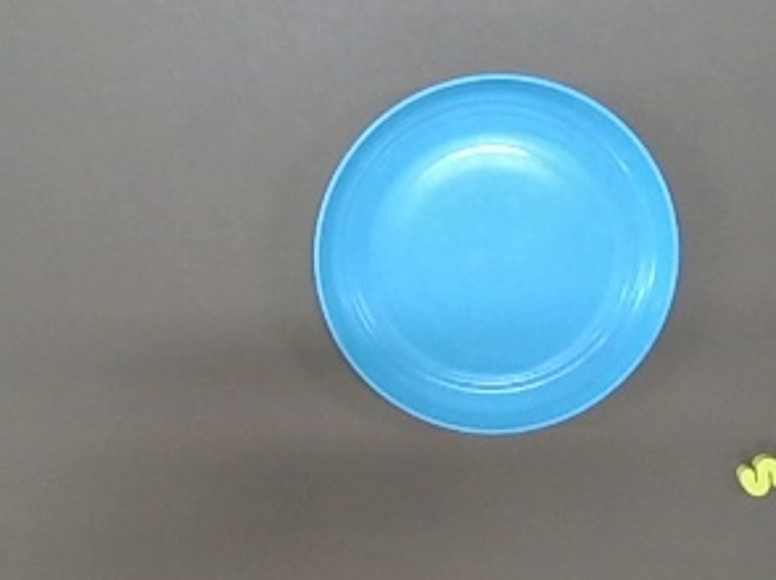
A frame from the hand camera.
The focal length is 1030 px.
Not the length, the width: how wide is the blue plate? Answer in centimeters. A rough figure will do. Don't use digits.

twenty centimetres

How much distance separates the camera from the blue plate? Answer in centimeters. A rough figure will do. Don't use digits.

fifty-seven centimetres

